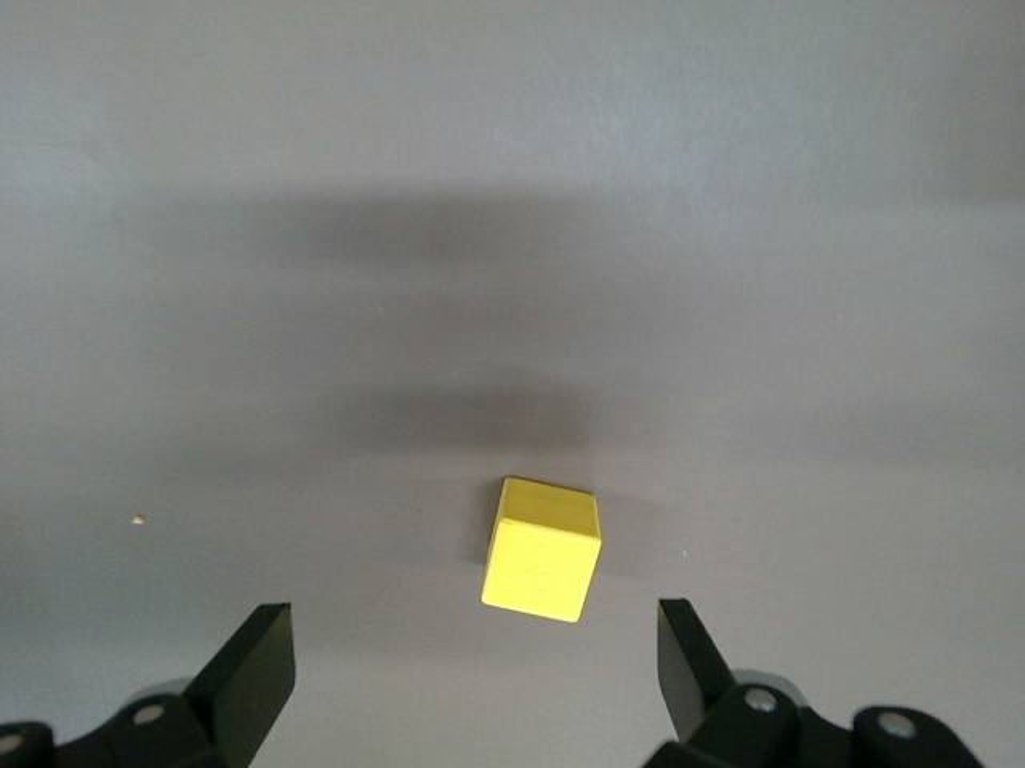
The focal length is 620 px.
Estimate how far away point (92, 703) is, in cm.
40.2
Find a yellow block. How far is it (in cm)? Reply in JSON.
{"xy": [546, 540], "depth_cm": 29.5}
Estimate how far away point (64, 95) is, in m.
0.290
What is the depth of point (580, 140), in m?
0.284
